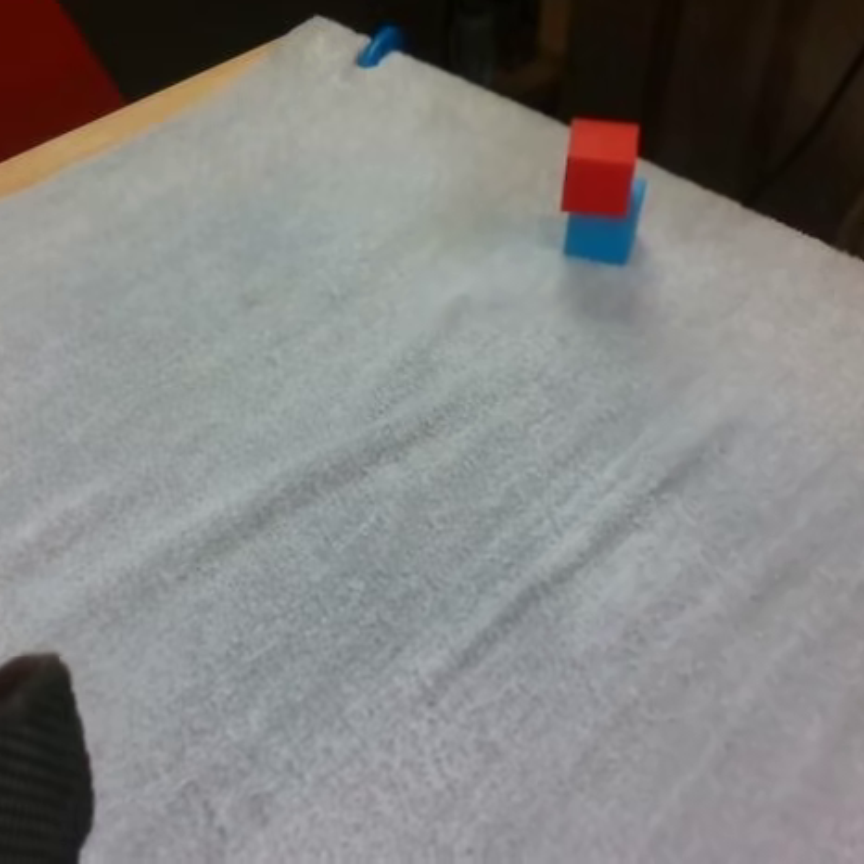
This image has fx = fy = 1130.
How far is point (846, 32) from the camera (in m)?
1.34
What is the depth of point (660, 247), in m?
0.67
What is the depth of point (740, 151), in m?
1.55
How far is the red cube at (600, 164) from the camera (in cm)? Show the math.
Physical size ≈ 5.0 cm
Endpoints: (595, 213), (606, 121)
Apparent size = √((606 - 595)² + (213 - 121)²) = 93 px
Depth = focal length · physical size / apparent size = 1130 · 5.0 / 93 = 60.8 cm
